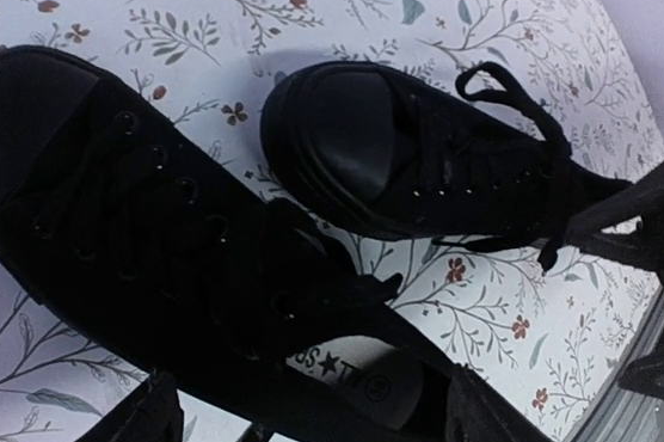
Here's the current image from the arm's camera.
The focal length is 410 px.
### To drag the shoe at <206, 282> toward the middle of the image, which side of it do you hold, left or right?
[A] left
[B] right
B

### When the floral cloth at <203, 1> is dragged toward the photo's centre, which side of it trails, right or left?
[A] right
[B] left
B

